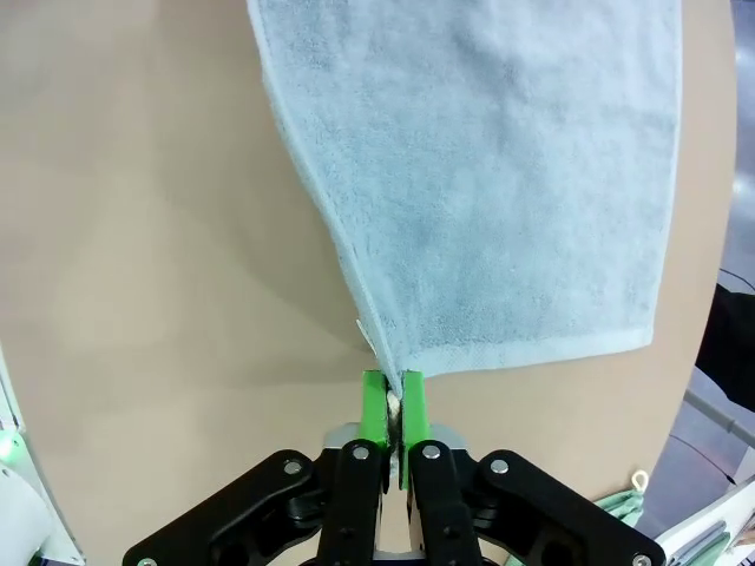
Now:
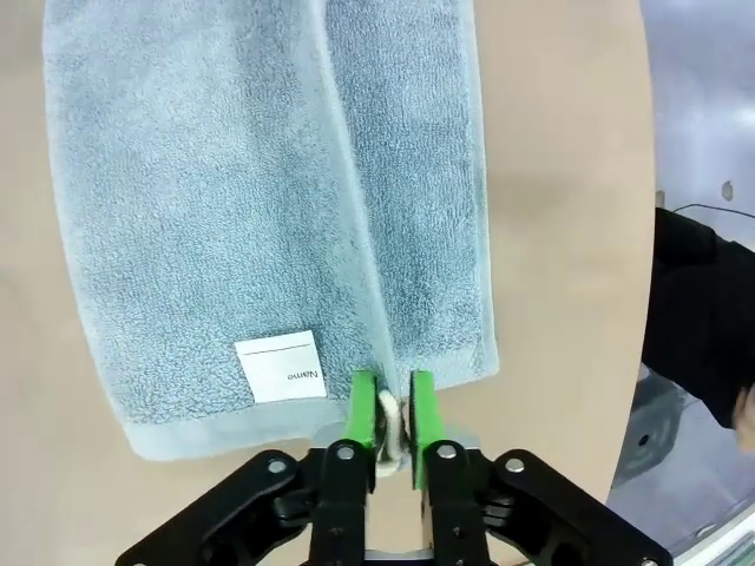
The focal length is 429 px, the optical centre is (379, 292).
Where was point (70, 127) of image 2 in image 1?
[495, 136]
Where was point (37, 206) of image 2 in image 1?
[452, 181]
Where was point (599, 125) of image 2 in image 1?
[710, 216]
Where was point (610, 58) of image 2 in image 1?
[720, 180]
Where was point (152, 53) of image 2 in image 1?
[556, 114]
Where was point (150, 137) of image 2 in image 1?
[546, 167]
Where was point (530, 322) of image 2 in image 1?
[666, 316]
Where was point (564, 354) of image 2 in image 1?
[673, 338]
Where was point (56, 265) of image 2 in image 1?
[453, 230]
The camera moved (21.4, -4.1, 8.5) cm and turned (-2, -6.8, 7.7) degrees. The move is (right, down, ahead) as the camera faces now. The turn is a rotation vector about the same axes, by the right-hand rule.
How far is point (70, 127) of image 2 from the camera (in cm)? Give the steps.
In image 1: (495, 136)
Lens distortion: too large to triangulate
Depth by eye ≈ 13.9 cm
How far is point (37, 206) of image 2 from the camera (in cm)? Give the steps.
In image 1: (452, 181)
Lens distortion: too large to triangulate
Depth by eye ≈ 14.6 cm
